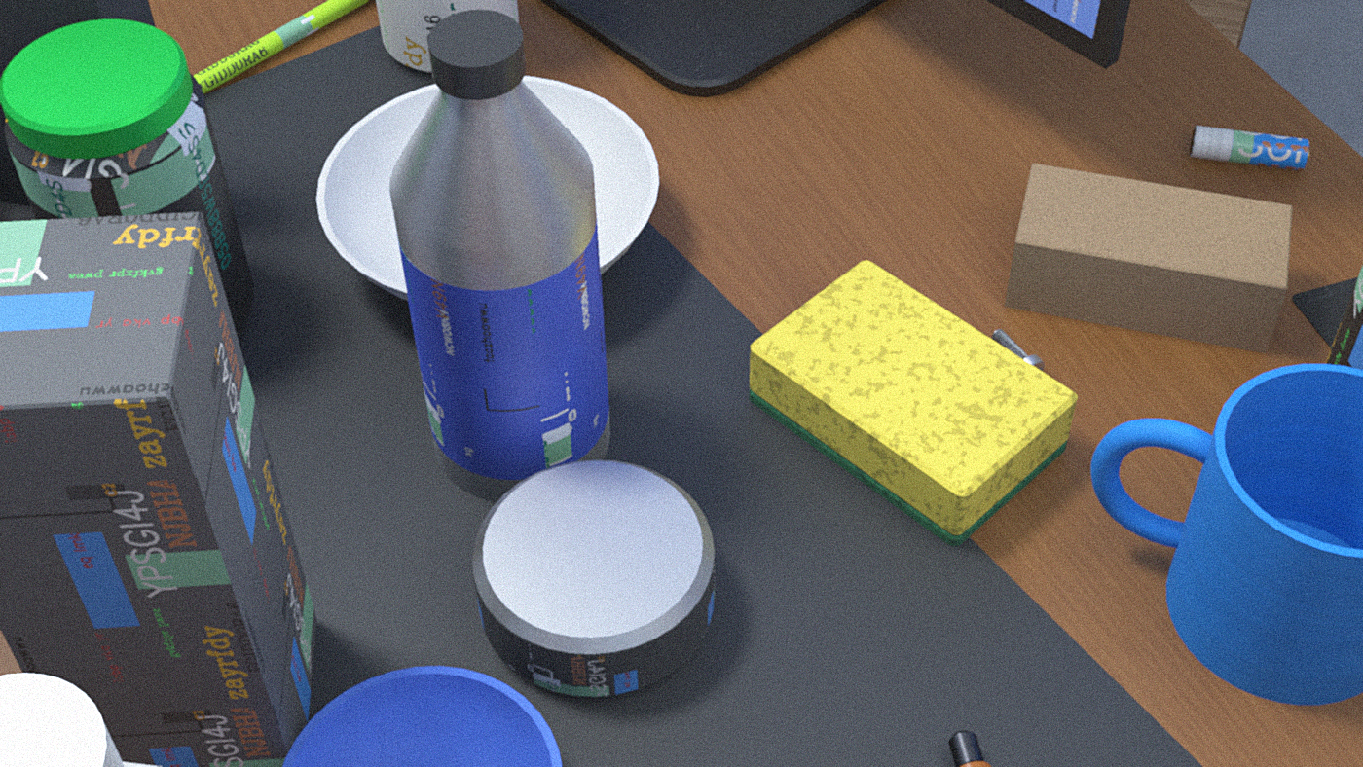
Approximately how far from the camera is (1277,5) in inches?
90.56

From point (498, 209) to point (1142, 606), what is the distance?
274mm

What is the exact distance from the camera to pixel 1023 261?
2.394 ft

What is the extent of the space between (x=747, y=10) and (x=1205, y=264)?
27.8 cm

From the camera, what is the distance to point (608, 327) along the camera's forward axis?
74.5 centimetres

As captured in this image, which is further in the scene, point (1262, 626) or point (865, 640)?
point (865, 640)

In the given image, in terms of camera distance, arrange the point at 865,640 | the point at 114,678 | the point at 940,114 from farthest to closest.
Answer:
the point at 940,114 → the point at 865,640 → the point at 114,678

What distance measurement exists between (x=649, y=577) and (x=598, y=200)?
22.5 cm

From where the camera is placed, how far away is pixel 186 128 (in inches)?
26.22

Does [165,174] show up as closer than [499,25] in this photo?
No

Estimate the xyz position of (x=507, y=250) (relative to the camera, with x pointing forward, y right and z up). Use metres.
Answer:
(0.584, -0.057, 0.044)

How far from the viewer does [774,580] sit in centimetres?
65.7

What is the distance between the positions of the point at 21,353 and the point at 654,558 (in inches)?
9.31

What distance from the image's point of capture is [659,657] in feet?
2.01

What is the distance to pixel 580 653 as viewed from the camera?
0.60 m

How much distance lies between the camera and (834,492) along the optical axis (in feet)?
2.25

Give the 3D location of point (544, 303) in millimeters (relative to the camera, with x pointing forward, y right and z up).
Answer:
(608, -47, 27)
